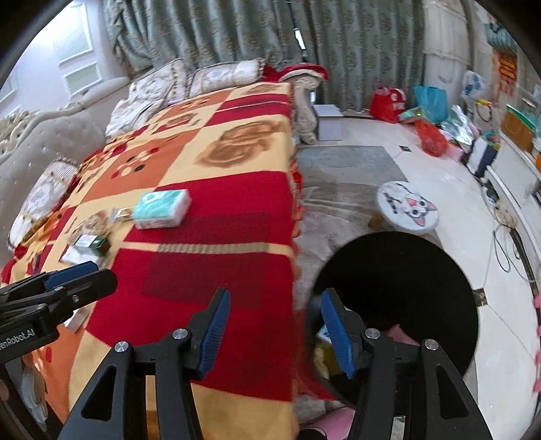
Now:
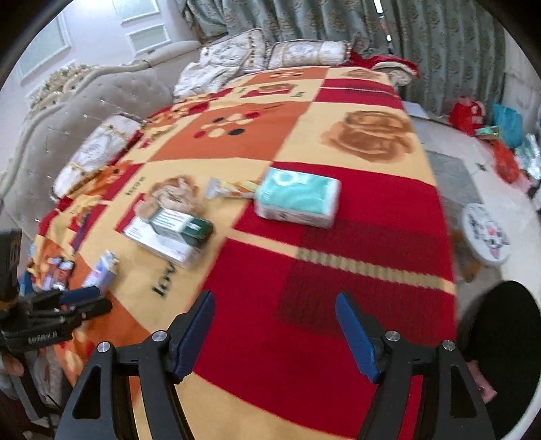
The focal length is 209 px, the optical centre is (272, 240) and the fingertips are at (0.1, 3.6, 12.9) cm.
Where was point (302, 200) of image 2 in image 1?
[156, 210]
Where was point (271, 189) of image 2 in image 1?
[140, 207]
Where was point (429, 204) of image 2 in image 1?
[269, 187]
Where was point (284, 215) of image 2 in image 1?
[149, 223]
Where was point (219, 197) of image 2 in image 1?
[118, 222]
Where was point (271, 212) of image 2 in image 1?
[142, 223]
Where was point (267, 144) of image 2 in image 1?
[156, 174]
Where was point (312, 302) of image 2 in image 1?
[163, 278]
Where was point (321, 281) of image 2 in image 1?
[170, 263]
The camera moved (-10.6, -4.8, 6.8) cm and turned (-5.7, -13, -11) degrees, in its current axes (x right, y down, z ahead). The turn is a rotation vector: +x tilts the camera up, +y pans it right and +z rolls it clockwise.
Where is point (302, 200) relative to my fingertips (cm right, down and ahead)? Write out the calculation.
Same point in image 1: (156, 210)
Lens distortion: too large to triangulate
Depth ≈ 18.7 cm
Right of the camera = (x − centre x) × depth ÷ focal length = (302 − 272) × 18.7 ÷ 209 = 2.7 cm
Down from the camera = (y − centre y) × depth ÷ focal length = (200 − 240) × 18.7 ÷ 209 = -3.6 cm
From the fingertips = (right, down, depth) − fingertips = (2.7, -3.6, 18.7) − (0.1, 3.6, 12.9) = (2.6, -7.2, 5.8) cm
Is that point where the fingertips would close? no
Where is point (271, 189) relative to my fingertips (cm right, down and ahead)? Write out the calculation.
Same point in image 1: (140, 207)
Lens distortion: too large to triangulate
Depth ≈ 19.9 cm
Right of the camera = (x − centre x) × depth ÷ focal length = (271 − 272) × 19.9 ÷ 209 = -0.1 cm
Down from the camera = (y − centre y) × depth ÷ focal length = (189 − 240) × 19.9 ÷ 209 = -4.9 cm
From the fingertips = (right, down, depth) − fingertips = (-0.1, -4.9, 19.9) − (0.1, 3.6, 12.9) = (-0.2, -8.5, 7.0) cm
Is that point where the fingertips would close? no
